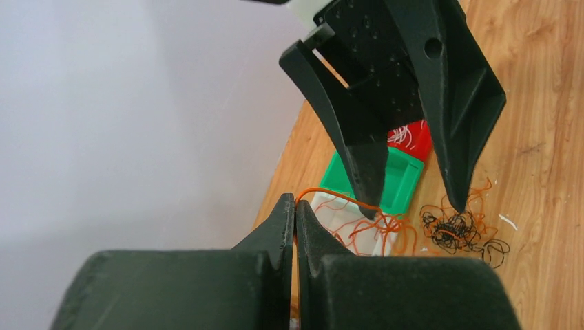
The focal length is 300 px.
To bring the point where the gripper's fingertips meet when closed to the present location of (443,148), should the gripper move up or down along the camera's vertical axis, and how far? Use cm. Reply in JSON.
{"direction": "up", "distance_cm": 2.8}

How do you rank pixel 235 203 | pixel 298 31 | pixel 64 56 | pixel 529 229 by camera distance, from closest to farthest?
pixel 529 229 → pixel 64 56 → pixel 235 203 → pixel 298 31

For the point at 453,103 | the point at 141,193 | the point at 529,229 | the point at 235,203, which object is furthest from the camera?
the point at 235,203

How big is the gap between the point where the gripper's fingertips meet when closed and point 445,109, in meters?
0.086

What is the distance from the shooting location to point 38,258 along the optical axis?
20.81 inches

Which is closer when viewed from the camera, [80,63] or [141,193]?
[80,63]

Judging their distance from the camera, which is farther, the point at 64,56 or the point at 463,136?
the point at 64,56

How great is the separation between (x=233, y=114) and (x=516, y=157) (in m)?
0.624

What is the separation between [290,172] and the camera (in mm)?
848

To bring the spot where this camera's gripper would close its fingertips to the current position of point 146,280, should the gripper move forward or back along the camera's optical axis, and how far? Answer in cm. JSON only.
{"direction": "back", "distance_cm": 11.7}

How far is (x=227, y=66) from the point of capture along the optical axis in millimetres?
762

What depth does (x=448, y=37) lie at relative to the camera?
0.502ft

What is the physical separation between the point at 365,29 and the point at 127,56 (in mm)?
598

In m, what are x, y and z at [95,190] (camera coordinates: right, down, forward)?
(-0.398, 0.045, 0.581)

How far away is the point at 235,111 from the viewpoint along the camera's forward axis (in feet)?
2.588

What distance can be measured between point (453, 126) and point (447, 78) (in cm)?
2.4

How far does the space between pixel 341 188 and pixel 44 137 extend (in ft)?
1.905

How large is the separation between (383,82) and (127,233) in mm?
632

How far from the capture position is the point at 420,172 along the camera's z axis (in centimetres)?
56.8

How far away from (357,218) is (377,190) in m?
0.460

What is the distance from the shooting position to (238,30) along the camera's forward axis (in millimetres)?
779

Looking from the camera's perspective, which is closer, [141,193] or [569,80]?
[569,80]

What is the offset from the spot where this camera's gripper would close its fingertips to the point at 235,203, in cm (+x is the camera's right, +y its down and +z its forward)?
(-16.6, 7.9, 65.9)

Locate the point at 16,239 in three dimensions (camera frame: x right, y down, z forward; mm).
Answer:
(-484, 123, 506)

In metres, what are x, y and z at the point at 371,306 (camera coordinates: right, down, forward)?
(0.008, 0.015, 0.031)

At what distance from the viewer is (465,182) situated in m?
0.147

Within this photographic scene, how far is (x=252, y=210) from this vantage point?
849 millimetres
